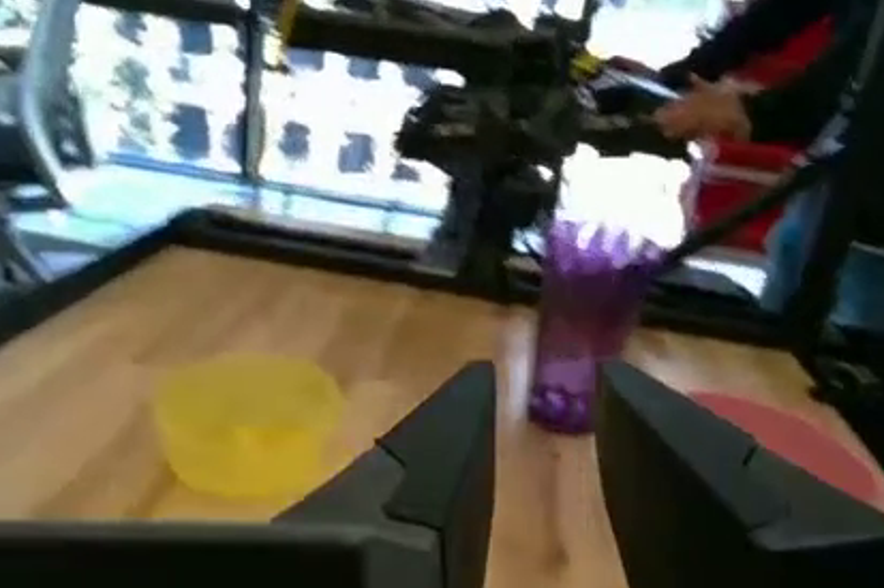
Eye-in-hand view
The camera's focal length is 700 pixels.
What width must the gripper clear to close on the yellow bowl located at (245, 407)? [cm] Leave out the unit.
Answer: 11.0
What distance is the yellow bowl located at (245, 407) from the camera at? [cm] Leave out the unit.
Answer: 47.2
